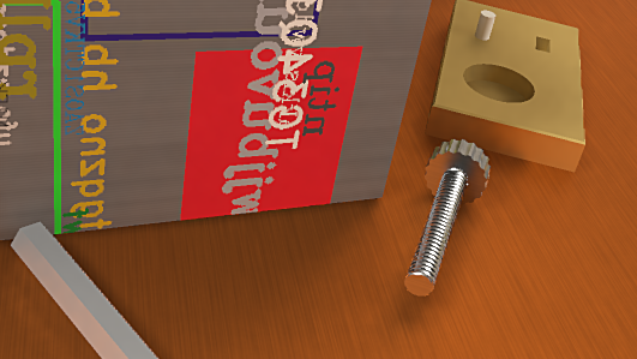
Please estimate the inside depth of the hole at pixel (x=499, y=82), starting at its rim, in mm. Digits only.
5

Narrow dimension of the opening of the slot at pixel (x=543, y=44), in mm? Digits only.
4

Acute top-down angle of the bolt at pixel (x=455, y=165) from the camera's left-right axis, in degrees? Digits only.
72

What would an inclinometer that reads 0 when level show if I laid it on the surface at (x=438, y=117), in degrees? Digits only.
90

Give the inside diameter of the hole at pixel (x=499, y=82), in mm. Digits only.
20

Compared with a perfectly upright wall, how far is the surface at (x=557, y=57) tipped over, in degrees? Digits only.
90

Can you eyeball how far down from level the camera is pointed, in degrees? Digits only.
36

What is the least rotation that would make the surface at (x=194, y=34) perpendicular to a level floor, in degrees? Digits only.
0

